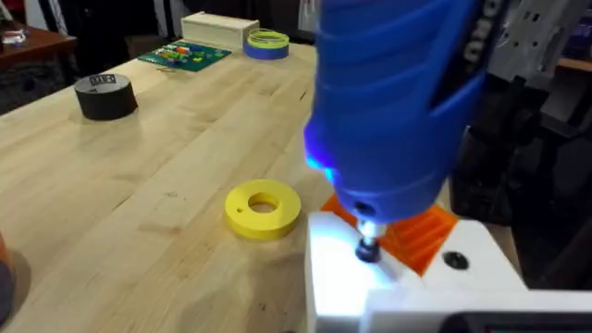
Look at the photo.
Depth estimate for the spot at (104, 245), please.
A. 35.1 cm
B. 22.6 cm
C. 54.6 cm
A
distance camera the spot at (142, 35)
A. 89.6 cm
B. 146.3 cm
C. 238.8 cm
C
How far from the camera would you say the spot at (239, 123) is?
A. 127.4 cm
B. 58.0 cm
C. 86.0 cm
D. 39.1 cm
B
In this image, which is closer: the spot at (558, 98) or the spot at (247, 72)?
A. the spot at (247, 72)
B. the spot at (558, 98)
A
is the camera less than 100 cm away from the spot at (215, 163)
A. No
B. Yes
B
Give me the depth of the spot at (48, 92).
A. 266.4 cm
B. 509.4 cm
A
dist the spot at (239, 123) to the spot at (142, 35)?
A. 362.2 cm
B. 223.1 cm
B
If I drew a straight line from the spot at (104, 245) to the spot at (215, 163), how long would it be?
A. 9.5 cm
B. 34.0 cm
C. 18.0 cm
C
